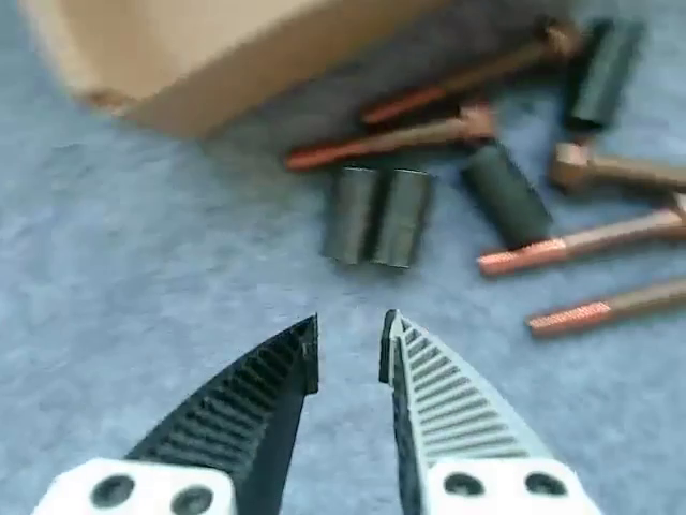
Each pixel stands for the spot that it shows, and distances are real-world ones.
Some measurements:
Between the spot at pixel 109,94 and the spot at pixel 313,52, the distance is six centimetres.
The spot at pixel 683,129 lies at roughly sixteen centimetres from the camera.
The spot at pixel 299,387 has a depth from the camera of eleven centimetres.
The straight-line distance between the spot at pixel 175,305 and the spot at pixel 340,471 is nine centimetres.
